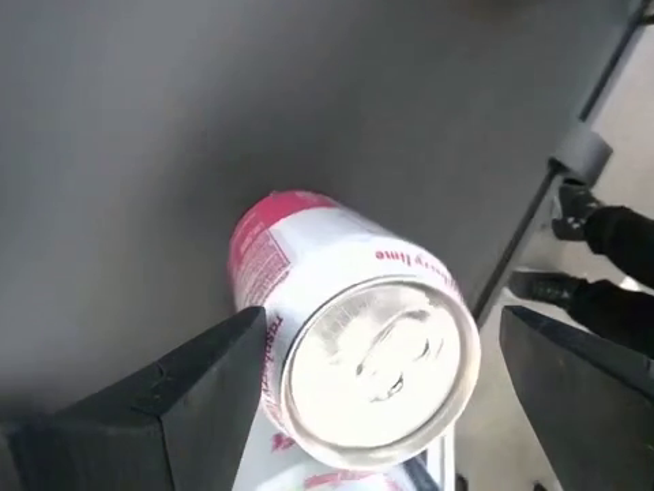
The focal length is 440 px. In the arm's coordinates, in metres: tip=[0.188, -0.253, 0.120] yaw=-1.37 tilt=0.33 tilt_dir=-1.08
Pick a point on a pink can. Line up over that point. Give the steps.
Pink can: at (352, 334)
Going straight down, the gripper lands at: (376, 320)
Offset right in the image ≈ -0.007 m
Offset up in the image ≈ -0.003 m
Image right, in the arm's axes = (cos(yaw), sin(yaw)) = (cos(-1.37), sin(-1.37)) = (0.199, -0.980)
Image up, in the arm's axes = (-sin(yaw), cos(yaw)) = (0.980, 0.199)
Move = offset right · image right + offset up · image up = -0.007 · (0.199, -0.980) + (-0.003) · (0.980, 0.199) = (-0.004, 0.006) m
New position = tip + move = (0.188, -0.253) + (-0.004, 0.006) = (0.184, -0.247) m
Length of the move = √((-0.004)² + 0.006²) = 0.007 m
Lined up to begin with (within 0.02 m)? 0.007 < 0.02, so yes
